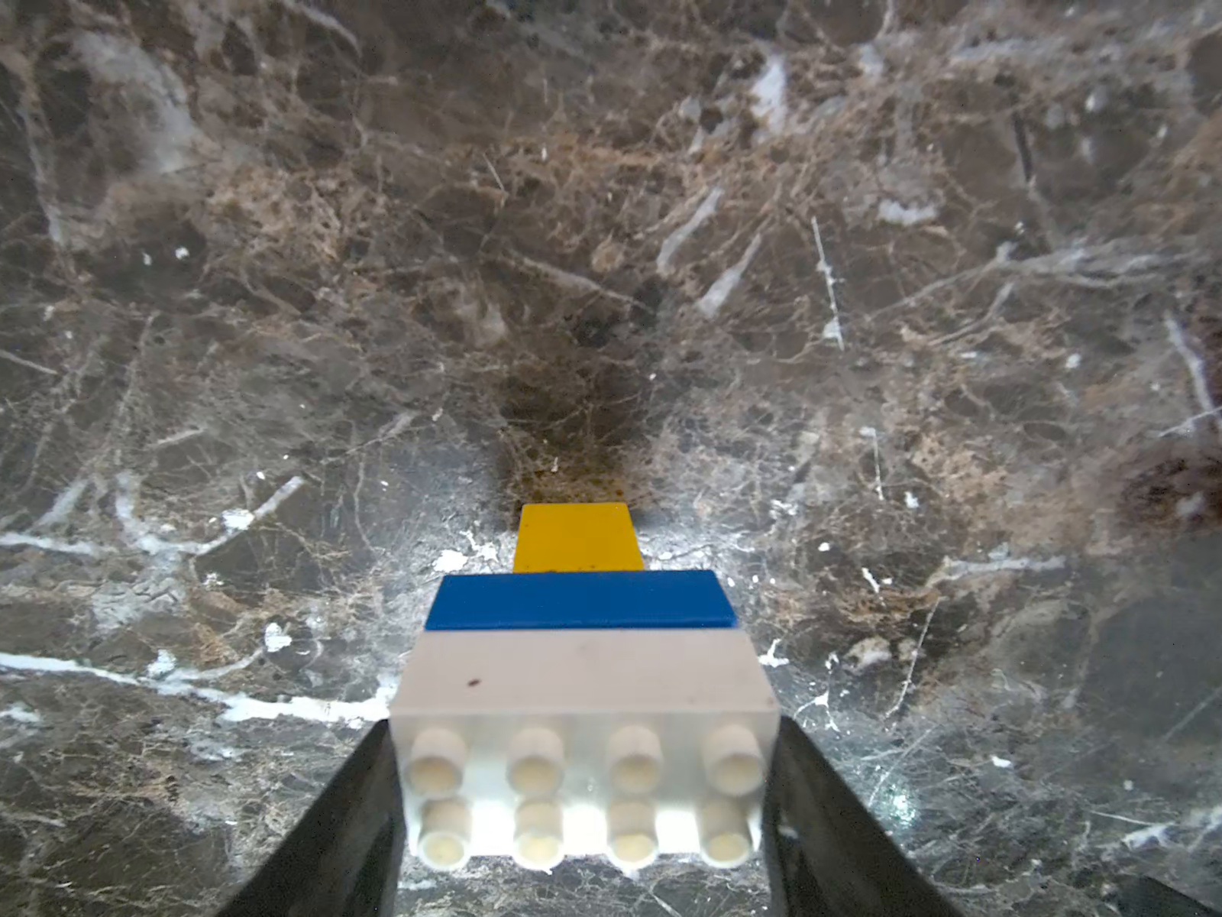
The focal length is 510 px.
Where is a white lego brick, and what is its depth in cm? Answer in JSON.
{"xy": [579, 743], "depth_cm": 8.4}
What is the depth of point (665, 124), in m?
0.128
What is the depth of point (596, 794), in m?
0.087
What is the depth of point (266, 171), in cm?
12.8
